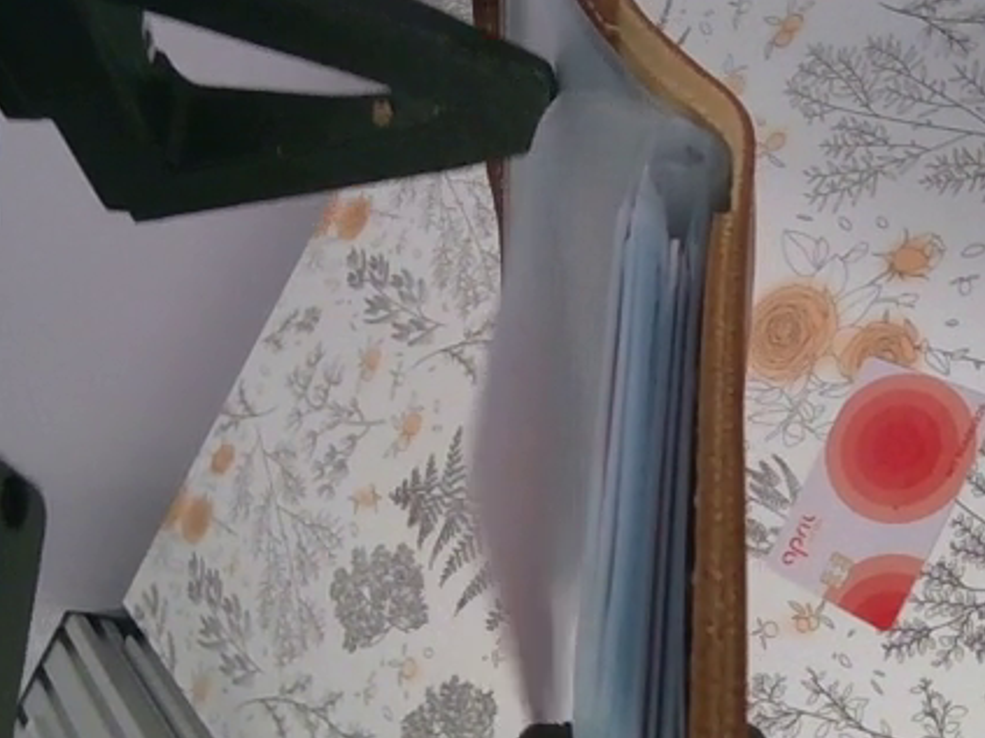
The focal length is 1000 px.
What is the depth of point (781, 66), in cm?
43.2
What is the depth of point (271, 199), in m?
0.16
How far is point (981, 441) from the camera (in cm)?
33.0
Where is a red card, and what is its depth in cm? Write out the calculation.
Location: (916, 422)
Opposite edges: (826, 599), (938, 377)
Size in pixels = √((938 − 826)² + (599 − 377)²) = 249 px
Actual size ≈ 8.6 cm
Distance from the camera = focal length × actual size / size in pixels = 1000 × 8.6 / 249 = 34.5 cm
